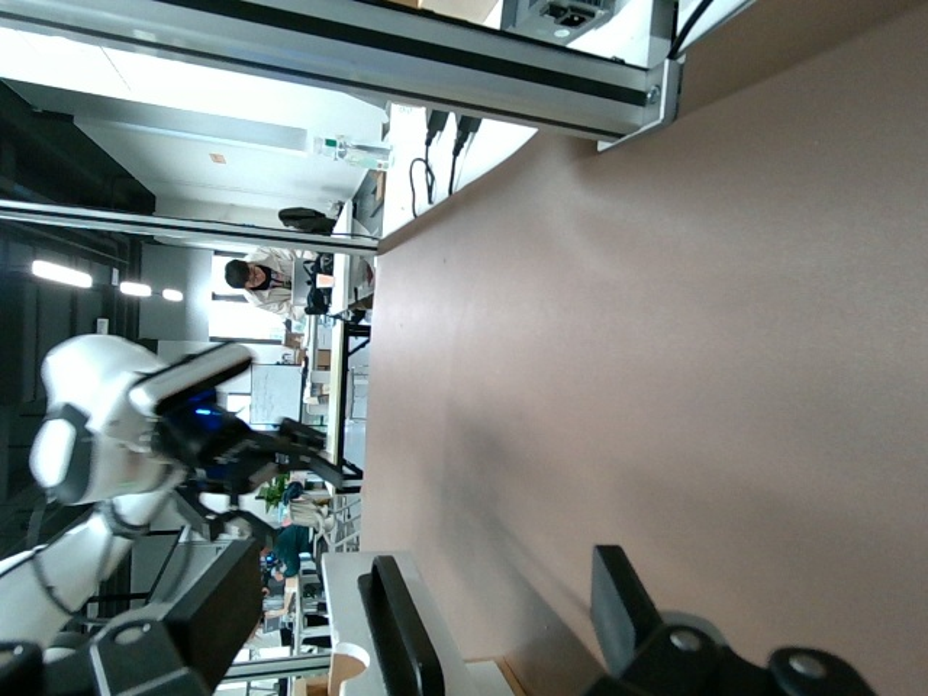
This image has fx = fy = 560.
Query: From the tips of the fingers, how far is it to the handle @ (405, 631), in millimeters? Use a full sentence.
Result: The handle @ (405, 631) is located 190 mm from the end effector's fingertips.
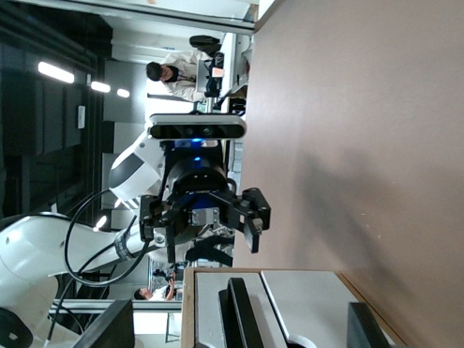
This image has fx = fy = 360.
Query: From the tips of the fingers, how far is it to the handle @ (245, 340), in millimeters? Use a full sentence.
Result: The handle @ (245, 340) is located 112 mm from the end effector's fingertips.
